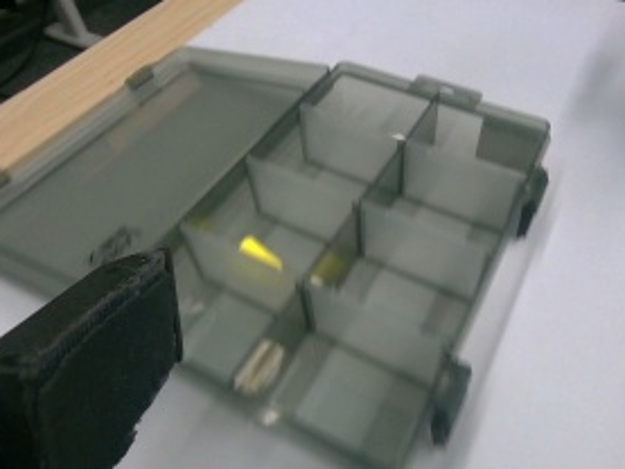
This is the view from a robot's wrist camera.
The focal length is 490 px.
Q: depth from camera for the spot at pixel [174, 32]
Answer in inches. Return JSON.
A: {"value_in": 18}
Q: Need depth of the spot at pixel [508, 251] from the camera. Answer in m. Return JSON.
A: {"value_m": 0.25}
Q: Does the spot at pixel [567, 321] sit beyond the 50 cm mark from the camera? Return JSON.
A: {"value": false}
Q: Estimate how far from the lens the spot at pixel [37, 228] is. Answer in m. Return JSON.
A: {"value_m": 0.28}
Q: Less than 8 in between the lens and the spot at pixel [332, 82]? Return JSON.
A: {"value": false}
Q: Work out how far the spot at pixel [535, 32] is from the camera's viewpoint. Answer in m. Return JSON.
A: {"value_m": 0.38}
